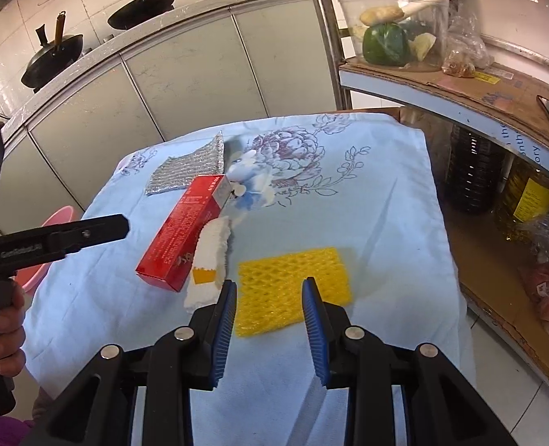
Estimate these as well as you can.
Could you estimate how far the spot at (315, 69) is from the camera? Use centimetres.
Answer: The spot at (315, 69) sits about 92.0cm away.
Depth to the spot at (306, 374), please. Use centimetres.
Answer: The spot at (306, 374) sits about 13.5cm away.
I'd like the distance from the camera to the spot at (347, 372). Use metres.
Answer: The camera is 0.066m from the spot at (347, 372).
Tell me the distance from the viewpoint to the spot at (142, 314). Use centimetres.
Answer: Roughly 19.9cm.
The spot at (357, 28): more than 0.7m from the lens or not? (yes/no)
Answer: No.
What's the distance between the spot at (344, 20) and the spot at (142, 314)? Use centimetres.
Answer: roughly 60.7cm
